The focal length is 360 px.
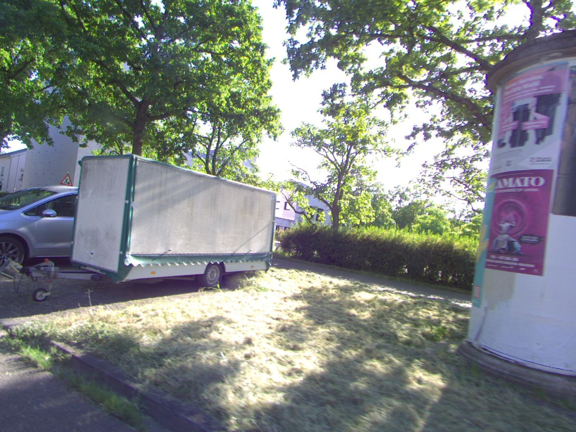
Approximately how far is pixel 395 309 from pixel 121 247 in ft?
18.4

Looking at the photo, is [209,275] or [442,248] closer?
[209,275]

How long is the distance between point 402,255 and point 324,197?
449cm

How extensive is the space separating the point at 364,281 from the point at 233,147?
43.1 ft

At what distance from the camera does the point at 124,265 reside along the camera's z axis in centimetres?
534

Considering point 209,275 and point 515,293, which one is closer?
point 515,293

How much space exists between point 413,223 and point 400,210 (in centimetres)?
525

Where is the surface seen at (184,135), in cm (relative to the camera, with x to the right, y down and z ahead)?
(-518, -388, 1754)

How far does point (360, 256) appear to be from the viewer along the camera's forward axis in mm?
16405

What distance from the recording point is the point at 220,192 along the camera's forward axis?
7233 millimetres

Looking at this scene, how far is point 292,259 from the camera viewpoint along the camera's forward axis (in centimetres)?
1768

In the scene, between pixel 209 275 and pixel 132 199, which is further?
pixel 209 275

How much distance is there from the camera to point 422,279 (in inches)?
603

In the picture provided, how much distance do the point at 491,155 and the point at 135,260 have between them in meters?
5.48

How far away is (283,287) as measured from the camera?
8456 mm

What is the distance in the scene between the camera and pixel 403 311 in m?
7.75

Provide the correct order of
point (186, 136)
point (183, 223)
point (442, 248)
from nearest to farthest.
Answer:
point (183, 223) < point (442, 248) < point (186, 136)

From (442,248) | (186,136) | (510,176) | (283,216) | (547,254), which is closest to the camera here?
(547,254)

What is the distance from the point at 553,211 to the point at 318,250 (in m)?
13.2

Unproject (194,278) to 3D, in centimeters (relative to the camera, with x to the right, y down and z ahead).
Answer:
(-207, 132, 766)

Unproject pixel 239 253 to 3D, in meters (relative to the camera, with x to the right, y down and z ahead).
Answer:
(-1.10, 0.82, 7.92)

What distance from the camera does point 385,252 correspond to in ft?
53.1

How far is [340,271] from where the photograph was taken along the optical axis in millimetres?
15347
